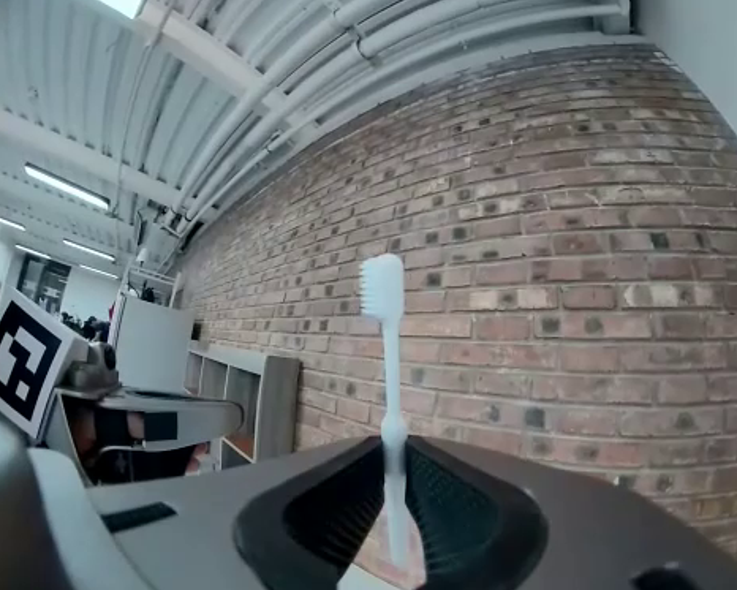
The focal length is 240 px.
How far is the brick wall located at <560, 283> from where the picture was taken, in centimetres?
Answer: 38.4 centimetres.
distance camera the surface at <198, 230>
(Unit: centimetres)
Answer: 268.9 centimetres.
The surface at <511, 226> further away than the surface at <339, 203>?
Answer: No.
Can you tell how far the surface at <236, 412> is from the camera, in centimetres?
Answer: 16.2 centimetres.
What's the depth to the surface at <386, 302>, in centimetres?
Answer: 10.4 centimetres.
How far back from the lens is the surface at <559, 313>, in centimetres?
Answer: 37.1 centimetres.
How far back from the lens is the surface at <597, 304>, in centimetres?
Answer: 33.1 centimetres.
